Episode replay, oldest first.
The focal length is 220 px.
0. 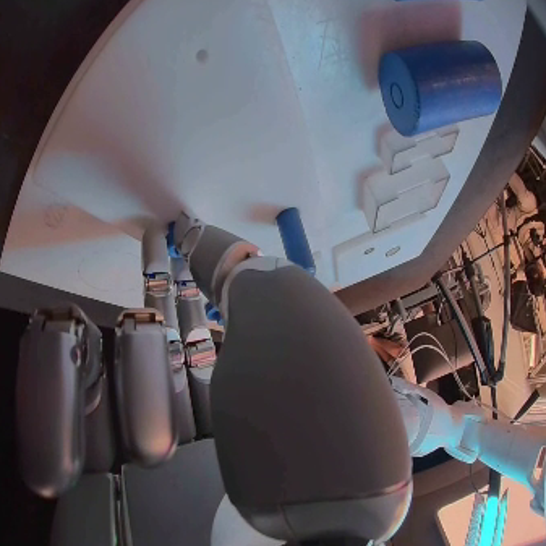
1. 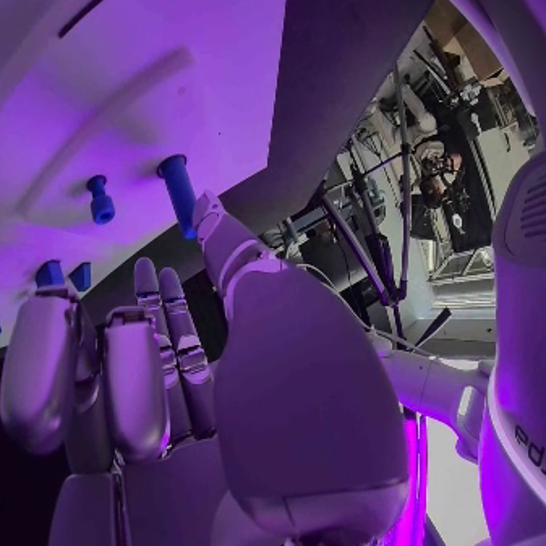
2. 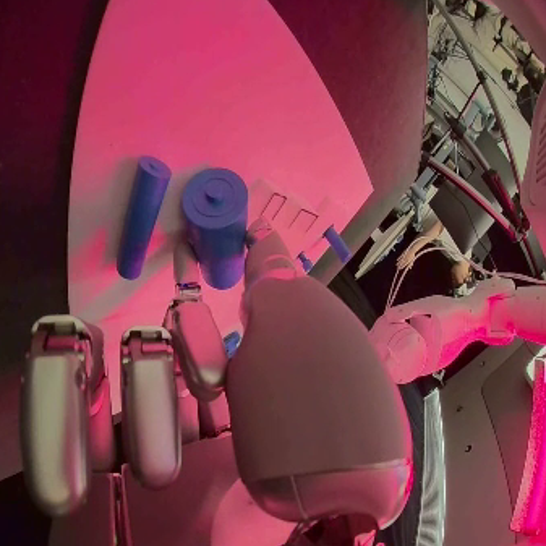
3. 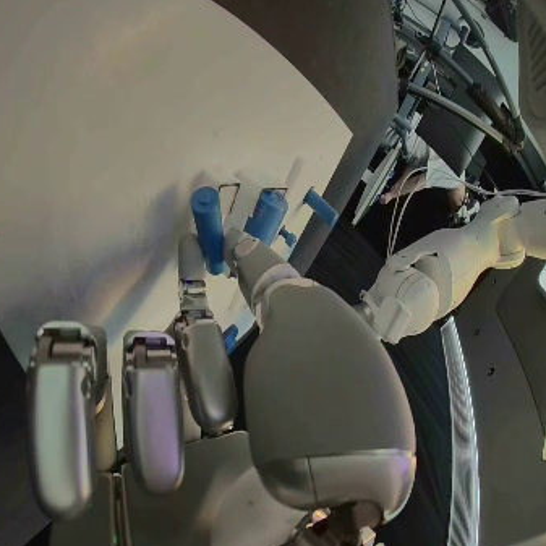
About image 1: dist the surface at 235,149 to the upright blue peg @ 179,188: 7.4 cm
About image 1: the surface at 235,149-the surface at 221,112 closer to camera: the surface at 221,112
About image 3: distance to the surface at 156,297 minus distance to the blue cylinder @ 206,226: 2.7 cm
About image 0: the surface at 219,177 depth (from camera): 11.6 cm
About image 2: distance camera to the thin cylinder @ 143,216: 8.0 cm
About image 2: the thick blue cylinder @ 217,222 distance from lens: 10.3 cm
